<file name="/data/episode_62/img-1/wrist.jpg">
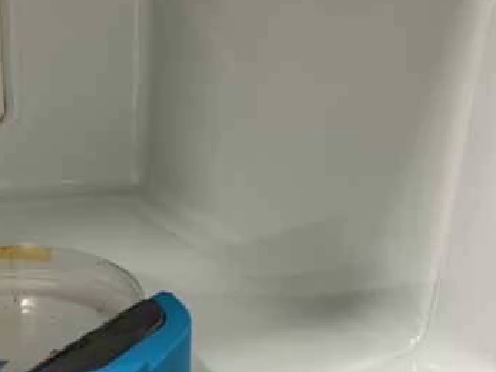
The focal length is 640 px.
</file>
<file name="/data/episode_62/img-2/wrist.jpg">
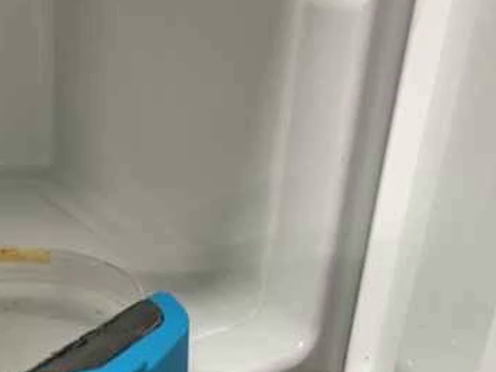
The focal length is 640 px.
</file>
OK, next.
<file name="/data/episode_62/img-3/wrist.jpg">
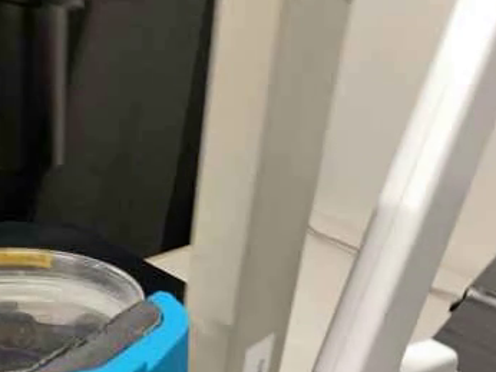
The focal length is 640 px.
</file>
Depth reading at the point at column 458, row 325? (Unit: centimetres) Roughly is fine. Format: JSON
{"result_cm": 44}
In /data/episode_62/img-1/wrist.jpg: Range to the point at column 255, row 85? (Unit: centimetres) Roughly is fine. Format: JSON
{"result_cm": 30}
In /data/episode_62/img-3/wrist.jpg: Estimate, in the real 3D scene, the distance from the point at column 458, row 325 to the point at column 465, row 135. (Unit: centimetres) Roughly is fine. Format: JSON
{"result_cm": 24}
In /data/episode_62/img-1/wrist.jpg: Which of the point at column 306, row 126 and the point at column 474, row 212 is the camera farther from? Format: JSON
{"result": "point at column 306, row 126"}
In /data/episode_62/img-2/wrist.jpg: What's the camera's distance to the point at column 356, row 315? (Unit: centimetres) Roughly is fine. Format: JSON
{"result_cm": 21}
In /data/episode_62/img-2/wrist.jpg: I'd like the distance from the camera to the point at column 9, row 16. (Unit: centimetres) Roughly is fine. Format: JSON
{"result_cm": 39}
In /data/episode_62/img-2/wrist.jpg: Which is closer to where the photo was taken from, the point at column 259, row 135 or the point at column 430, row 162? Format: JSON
{"result": "point at column 430, row 162"}
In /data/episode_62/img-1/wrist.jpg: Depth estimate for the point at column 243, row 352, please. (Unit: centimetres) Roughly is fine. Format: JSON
{"result_cm": 23}
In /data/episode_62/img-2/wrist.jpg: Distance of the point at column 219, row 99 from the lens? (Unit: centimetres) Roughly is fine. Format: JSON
{"result_cm": 28}
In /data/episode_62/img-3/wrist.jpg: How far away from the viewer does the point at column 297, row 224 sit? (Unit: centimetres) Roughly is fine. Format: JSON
{"result_cm": 23}
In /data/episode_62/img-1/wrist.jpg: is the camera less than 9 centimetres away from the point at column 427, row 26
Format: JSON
{"result": false}
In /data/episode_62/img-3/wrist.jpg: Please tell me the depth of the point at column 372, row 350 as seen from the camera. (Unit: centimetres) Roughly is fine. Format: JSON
{"result_cm": 24}
